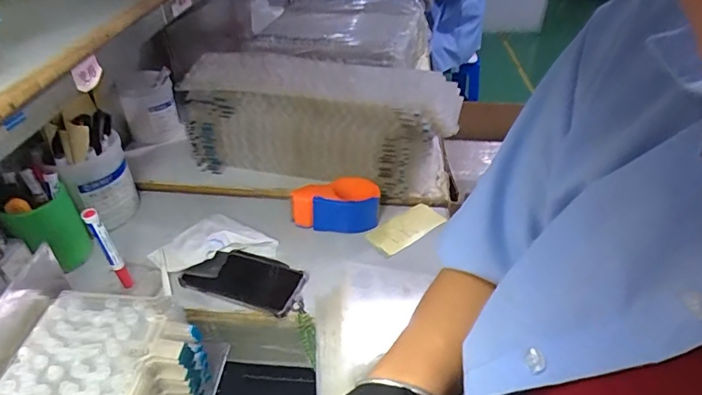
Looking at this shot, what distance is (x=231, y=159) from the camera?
0.870m

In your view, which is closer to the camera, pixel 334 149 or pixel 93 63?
pixel 93 63

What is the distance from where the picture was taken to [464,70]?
2.316m

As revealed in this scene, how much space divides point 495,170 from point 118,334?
15.41 inches

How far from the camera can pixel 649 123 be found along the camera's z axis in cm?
20.2

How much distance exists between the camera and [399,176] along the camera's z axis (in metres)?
0.772

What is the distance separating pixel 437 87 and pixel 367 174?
0.187m

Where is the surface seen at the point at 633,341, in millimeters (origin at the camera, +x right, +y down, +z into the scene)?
(120, 61, 199)

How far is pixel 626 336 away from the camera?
0.202 meters

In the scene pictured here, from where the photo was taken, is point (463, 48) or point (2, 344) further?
point (463, 48)

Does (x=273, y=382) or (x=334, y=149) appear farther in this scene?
(x=334, y=149)

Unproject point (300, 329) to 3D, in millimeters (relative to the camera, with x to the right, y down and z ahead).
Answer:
(-66, 171, 610)

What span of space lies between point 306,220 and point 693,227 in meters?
0.597

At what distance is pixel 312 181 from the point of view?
845 mm

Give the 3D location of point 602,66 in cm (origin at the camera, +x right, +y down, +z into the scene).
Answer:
(12.2, -6.3, 22.7)

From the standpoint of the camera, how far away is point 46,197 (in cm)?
66.4

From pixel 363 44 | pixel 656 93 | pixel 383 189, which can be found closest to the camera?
pixel 656 93

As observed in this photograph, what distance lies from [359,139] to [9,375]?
556mm

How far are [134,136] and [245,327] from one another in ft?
1.718

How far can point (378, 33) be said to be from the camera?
1114mm

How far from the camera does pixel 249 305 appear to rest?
65.0 centimetres

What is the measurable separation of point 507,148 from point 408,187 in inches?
18.77

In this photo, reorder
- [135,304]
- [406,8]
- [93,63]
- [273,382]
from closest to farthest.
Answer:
[93,63]
[135,304]
[273,382]
[406,8]
